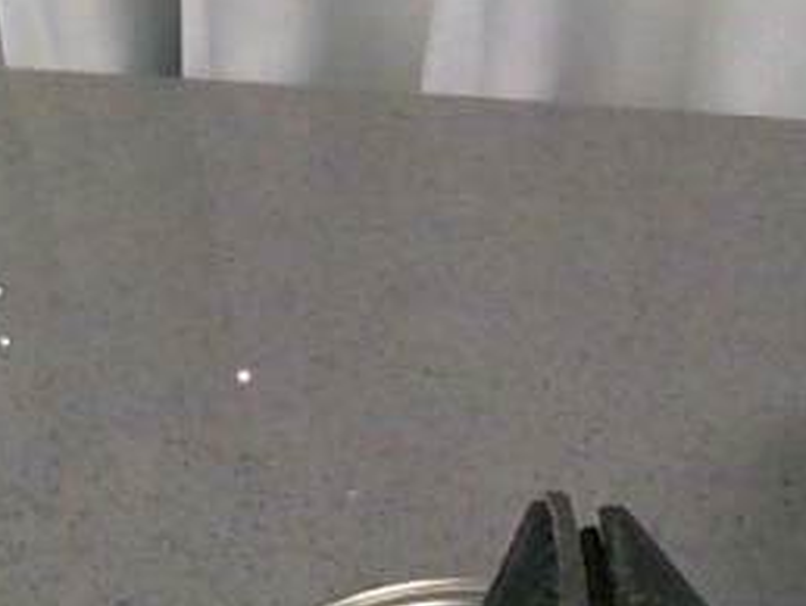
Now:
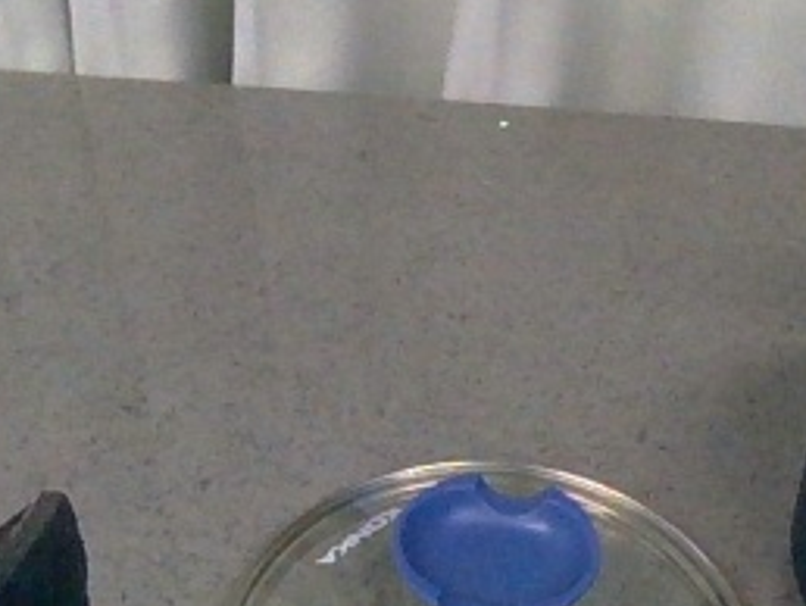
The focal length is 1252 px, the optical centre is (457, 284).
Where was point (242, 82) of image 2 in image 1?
[192, 75]
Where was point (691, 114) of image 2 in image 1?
[707, 107]
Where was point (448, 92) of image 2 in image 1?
[427, 83]
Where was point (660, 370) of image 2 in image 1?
[677, 441]
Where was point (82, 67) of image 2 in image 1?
[12, 58]
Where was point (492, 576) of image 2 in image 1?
out of view
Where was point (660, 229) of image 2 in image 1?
[673, 254]
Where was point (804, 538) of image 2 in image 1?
out of view
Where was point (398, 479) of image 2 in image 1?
out of view
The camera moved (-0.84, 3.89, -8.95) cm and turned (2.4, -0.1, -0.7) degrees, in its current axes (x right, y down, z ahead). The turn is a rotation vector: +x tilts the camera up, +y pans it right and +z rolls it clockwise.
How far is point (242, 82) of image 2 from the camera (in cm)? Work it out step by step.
Match in image 1: (192, 75)
Lens distortion: small
Without the rotation = (192, 75) rotated by (-2.4, 0.1, 0.7) degrees = (198, 125)
Parallax in x = 198 - 242 = -44 px
Pixels from centre = 198 - 457 = -259 px
Depth = (focal length · move right - pixels from centre · move ahead) / parallax = (1252 · (-0.84) - (-259) · (-8.95)) / (-44) = (-1051.68 - 2318.05) / (-44) = -3369.73 / (-44) = 76.6 cm
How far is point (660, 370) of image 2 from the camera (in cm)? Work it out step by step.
Match in image 1: (677, 441)
Lens distortion: small
Without the rotation = (677, 441) rotated by (-2.4, 0.1, 0.7) degrees = (678, 497)
Parallax in y = 497 - 370 = 127 px
Pixels from centre = 497 - 284 = 213 px
Depth = (focal length · move down - pixels from centre · move ahead) / parallax = (1252 · 3.89 - 213 · (-8.95)) / 127 = (4870.28 - (-1906.35)) / 127 = 6776.63 / 127 = 53.4 cm
